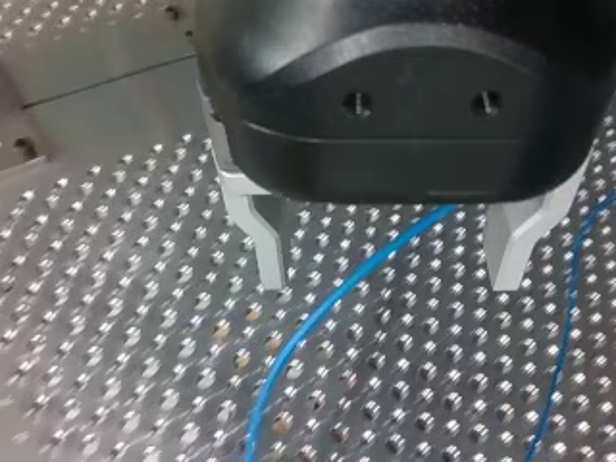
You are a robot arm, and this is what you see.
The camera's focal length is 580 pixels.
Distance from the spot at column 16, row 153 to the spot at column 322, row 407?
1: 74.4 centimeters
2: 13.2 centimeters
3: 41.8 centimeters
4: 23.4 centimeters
4: 23.4 centimeters
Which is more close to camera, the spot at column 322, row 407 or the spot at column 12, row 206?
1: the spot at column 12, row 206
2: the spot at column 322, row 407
2: the spot at column 322, row 407
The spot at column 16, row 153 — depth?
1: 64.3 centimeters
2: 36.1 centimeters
2: 36.1 centimeters
